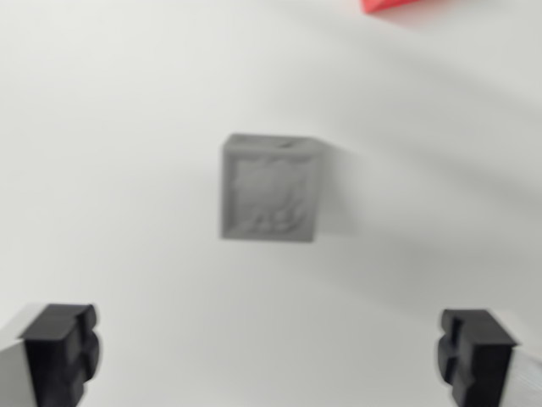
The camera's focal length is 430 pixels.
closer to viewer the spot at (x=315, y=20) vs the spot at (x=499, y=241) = The spot at (x=315, y=20)
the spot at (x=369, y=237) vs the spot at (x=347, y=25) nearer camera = The spot at (x=347, y=25)
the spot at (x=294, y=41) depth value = 258 mm
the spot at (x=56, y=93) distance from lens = 267 mm
